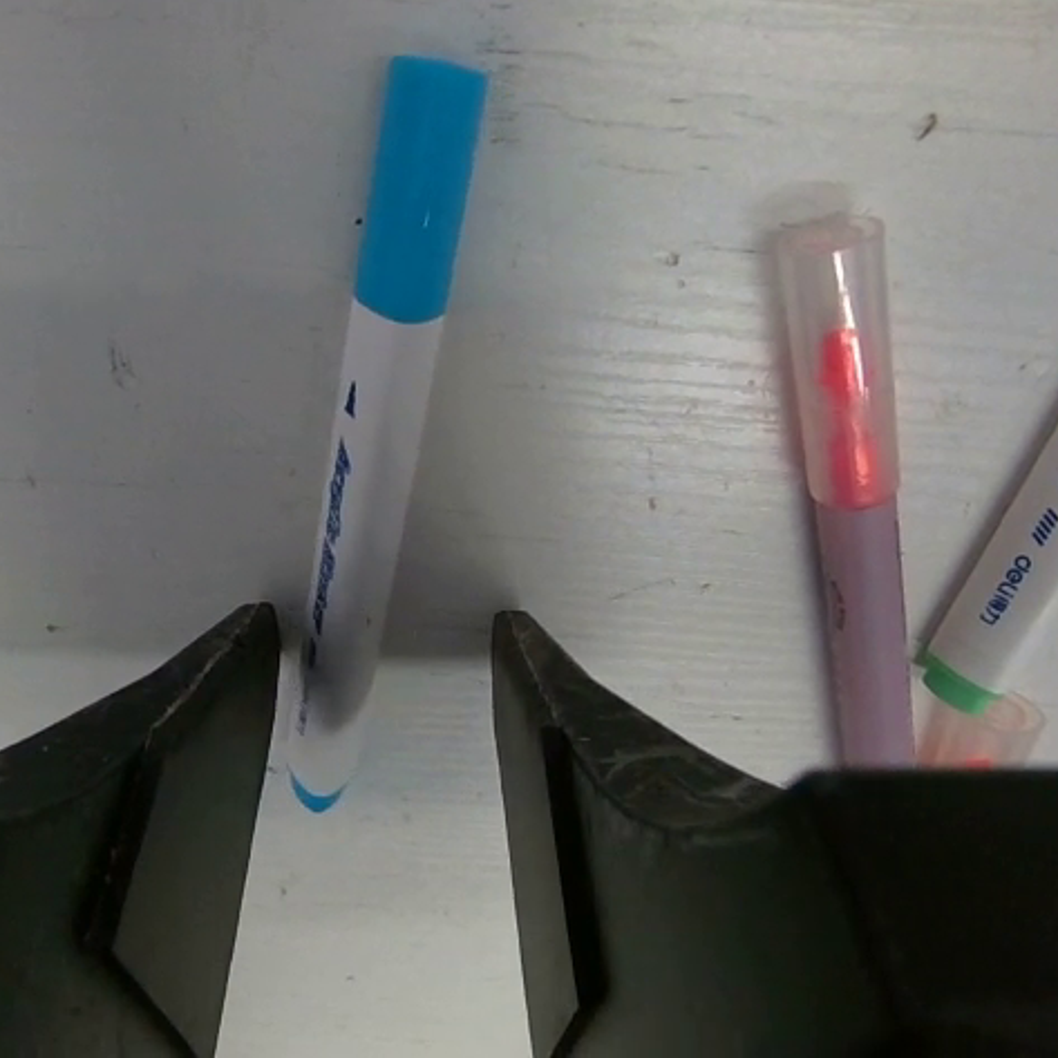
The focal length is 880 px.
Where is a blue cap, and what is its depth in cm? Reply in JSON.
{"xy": [432, 95], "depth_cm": 10.3}
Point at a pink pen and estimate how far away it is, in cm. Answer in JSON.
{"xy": [828, 258], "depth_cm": 11.1}
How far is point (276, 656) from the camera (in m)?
0.153
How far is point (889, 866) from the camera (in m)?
0.033
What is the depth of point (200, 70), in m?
0.109
